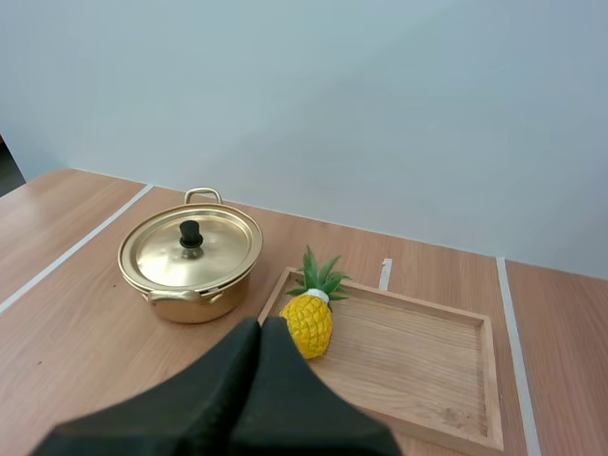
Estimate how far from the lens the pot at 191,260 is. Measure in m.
0.432m

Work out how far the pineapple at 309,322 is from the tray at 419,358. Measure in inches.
5.4in

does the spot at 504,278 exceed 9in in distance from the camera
Yep

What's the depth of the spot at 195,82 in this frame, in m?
0.552m

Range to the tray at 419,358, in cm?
41.2cm

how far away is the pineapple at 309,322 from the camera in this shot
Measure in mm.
379mm

